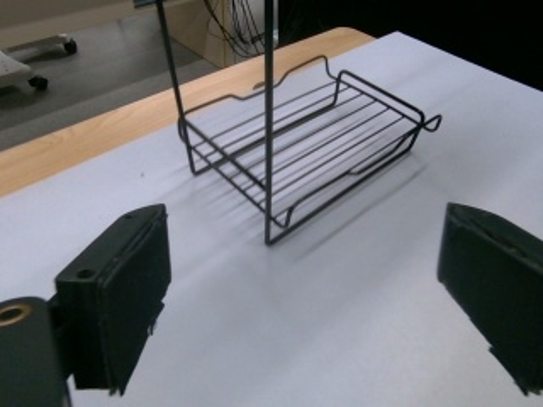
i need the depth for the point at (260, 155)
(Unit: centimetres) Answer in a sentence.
The z-distance from the camera to the point at (260, 155) is 36.4 centimetres.
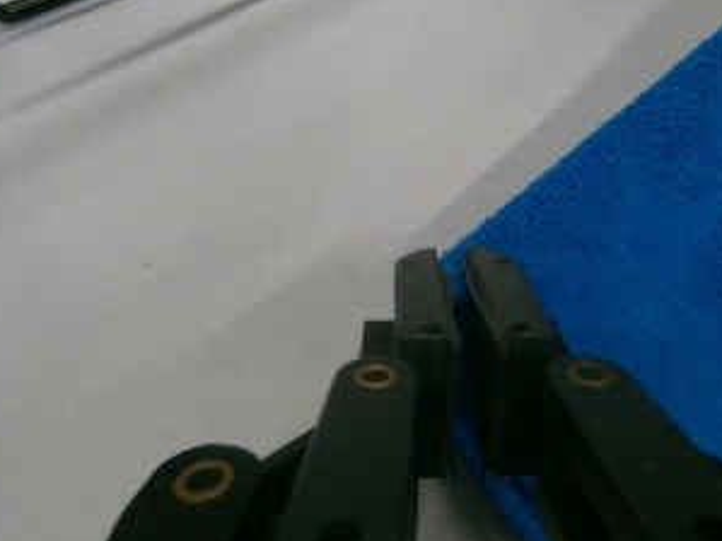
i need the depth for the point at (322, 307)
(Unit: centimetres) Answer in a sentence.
The z-distance from the camera to the point at (322, 307) is 11.4 centimetres.
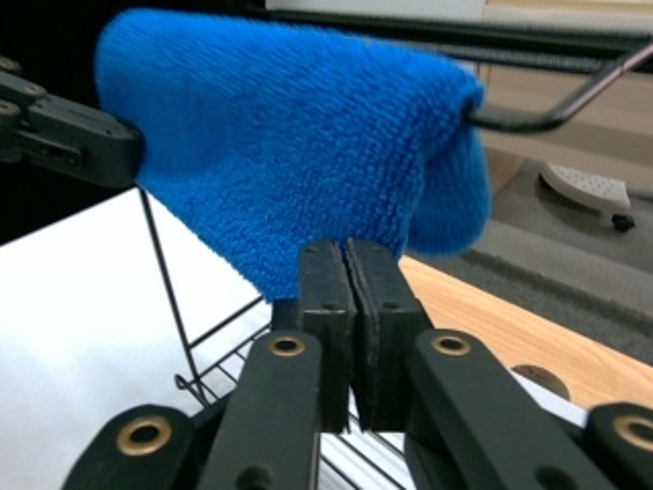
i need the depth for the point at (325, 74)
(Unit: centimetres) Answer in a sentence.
The z-distance from the camera to the point at (325, 74) is 13.2 centimetres.
